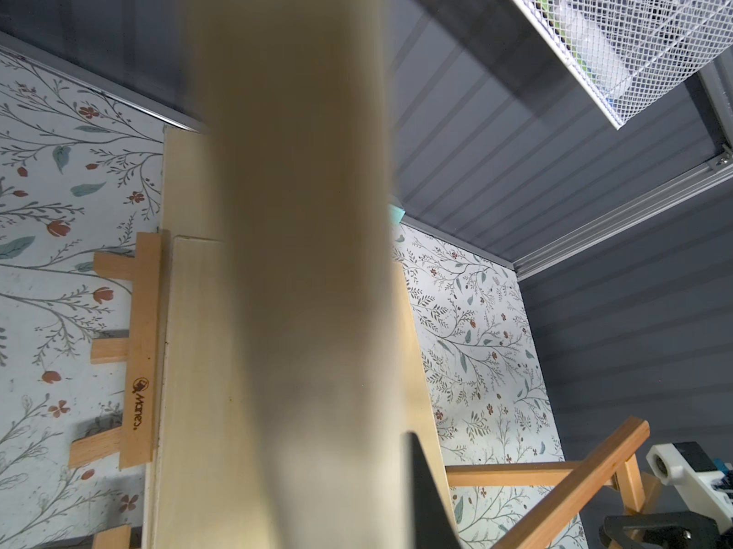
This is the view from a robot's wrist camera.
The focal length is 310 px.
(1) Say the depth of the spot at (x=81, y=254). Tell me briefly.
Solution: Roughly 31.7 centimetres from the viewpoint.
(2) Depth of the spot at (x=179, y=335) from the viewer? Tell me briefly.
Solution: Approximately 29.5 centimetres.
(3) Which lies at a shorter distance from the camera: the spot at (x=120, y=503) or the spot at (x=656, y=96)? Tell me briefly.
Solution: Should be the spot at (x=120, y=503).
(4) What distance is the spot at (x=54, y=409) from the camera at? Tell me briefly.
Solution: Maybe 26.7 centimetres.
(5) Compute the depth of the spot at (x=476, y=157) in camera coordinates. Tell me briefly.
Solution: Somewhere near 52.8 centimetres.
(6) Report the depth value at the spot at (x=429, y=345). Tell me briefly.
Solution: Somewhere near 51.9 centimetres.
